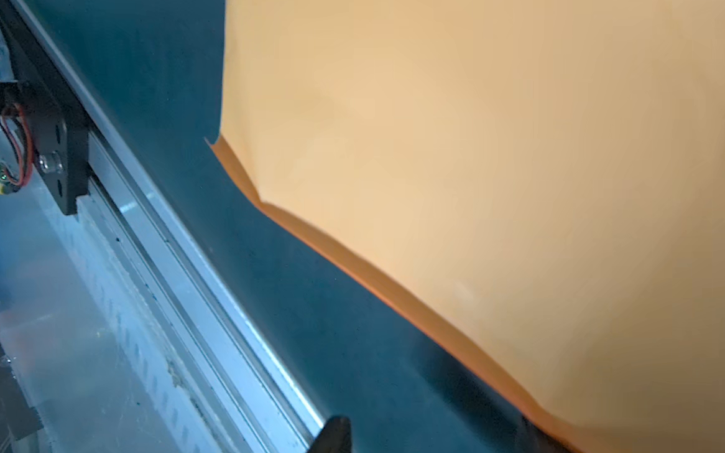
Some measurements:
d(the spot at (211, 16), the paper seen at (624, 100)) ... 12.5 cm
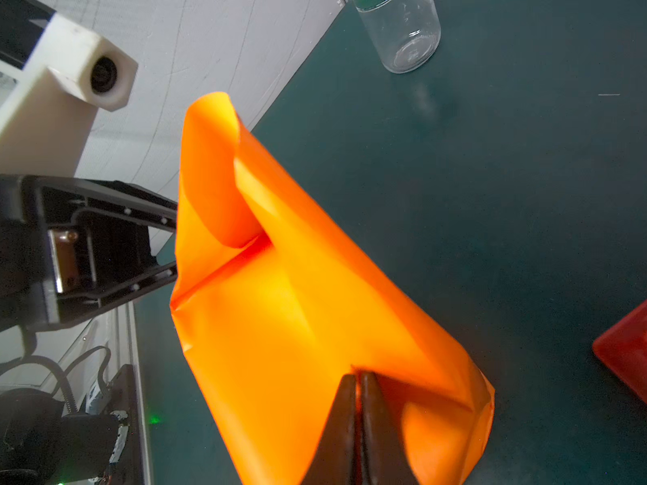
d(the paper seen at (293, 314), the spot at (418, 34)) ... 35.8 cm
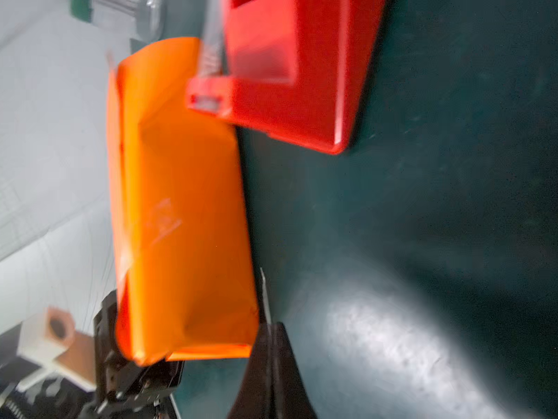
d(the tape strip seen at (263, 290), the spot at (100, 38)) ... 73.9 cm
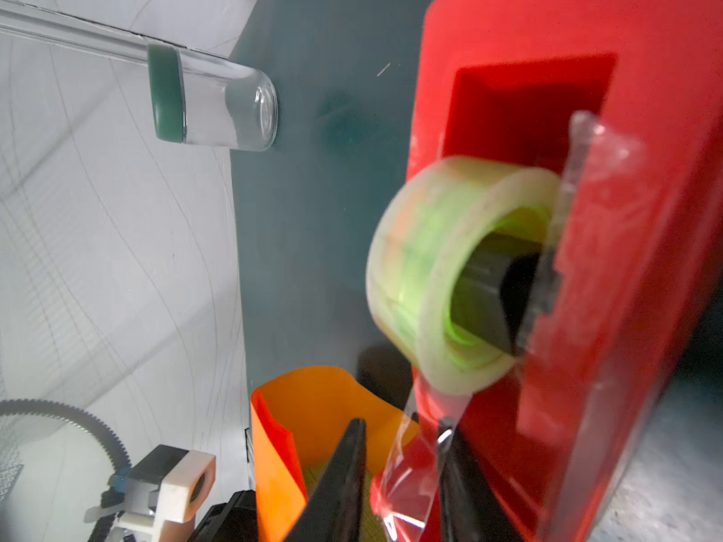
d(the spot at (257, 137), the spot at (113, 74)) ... 38.6 cm
